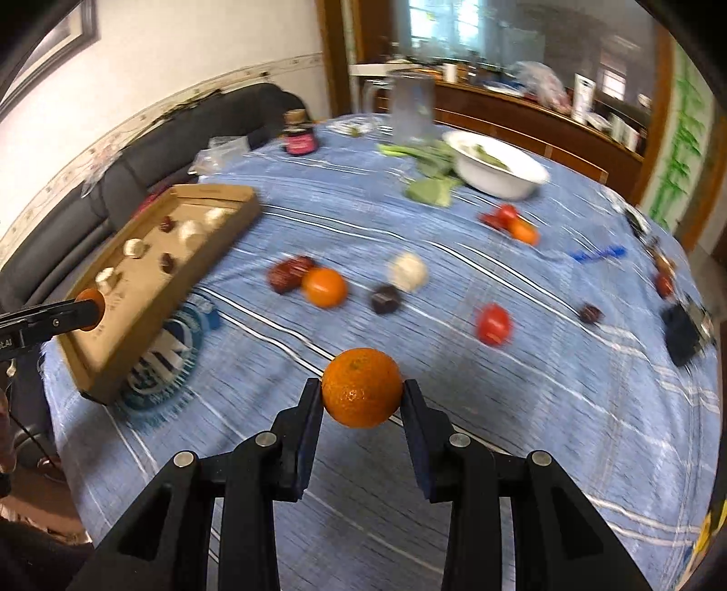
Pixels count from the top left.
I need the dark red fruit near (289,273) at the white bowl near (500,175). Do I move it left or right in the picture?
right
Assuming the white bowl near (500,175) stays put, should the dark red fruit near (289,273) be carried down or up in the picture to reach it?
up
